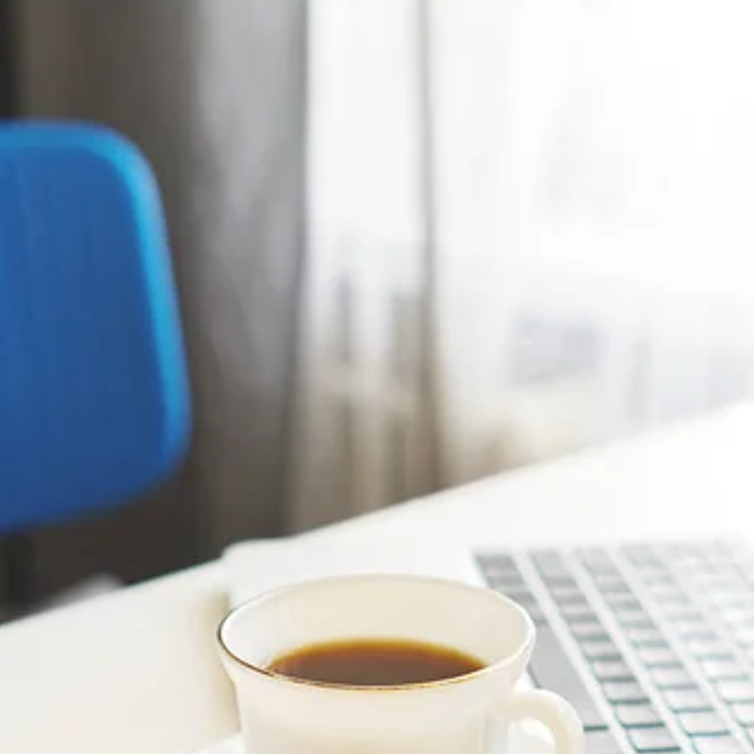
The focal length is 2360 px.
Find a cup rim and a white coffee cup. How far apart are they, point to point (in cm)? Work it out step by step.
Cup rim: at (377, 686), depth ≈ 66.3 cm
White coffee cup: at (392, 734), depth ≈ 65.0 cm
Difference across the image ≈ 1.3 cm
Depth difference = 66.3 − 65.0 = 1.3 cm
Total distance = √(difference across the image² + depth difference²) = √(1.3² + 1.3²) = 1.8 cm
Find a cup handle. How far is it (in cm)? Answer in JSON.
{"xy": [563, 752], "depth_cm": 67.4}
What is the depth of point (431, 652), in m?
0.71
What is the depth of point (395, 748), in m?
0.65
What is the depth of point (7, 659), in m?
0.86
